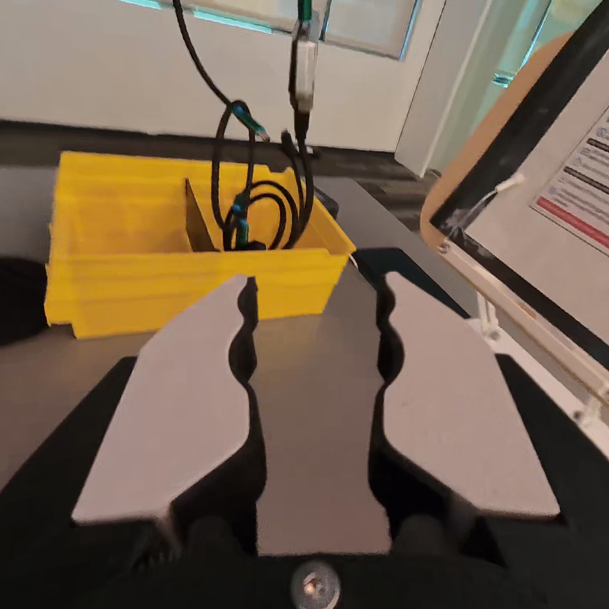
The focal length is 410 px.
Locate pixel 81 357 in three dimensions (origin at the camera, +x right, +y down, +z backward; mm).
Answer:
(-203, 48, -389)

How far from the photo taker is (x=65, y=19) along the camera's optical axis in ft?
7.32

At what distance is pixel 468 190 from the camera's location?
1.342 ft

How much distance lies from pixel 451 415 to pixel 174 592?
0.05 m

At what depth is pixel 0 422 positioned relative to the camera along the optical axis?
327 mm

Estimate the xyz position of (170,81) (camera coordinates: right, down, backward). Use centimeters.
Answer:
(-82.2, -140.3, -261.1)

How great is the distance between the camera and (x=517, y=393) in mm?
82

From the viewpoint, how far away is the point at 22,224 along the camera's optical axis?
0.53 meters

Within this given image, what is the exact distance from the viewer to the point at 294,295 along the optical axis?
18.25 inches

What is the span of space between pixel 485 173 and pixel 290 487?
344mm

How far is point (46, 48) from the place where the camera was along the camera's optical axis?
2.27 meters

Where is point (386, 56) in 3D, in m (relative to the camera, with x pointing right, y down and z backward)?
(0.644, -1.904, -3.108)

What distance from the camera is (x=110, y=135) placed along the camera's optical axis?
8.727ft

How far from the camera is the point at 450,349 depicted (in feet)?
0.31
